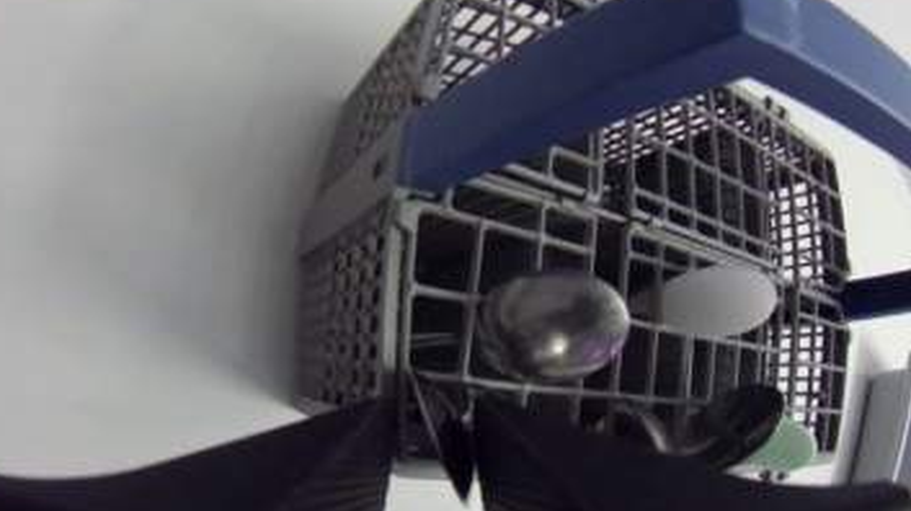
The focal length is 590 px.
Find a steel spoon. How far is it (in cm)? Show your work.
Position in the image: (556, 323)
Endpoints: (481, 326), (630, 326)
Apparent size = 630 - 481 = 149 px
True size ~ 3.3 cm
Distance = focal length * true size / apparent size = 590 * 3.3 / 149 = 13.1 cm
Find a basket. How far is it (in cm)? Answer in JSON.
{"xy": [383, 280], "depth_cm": 12.9}
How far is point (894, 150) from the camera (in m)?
0.080
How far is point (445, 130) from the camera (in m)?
0.118
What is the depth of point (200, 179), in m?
0.228
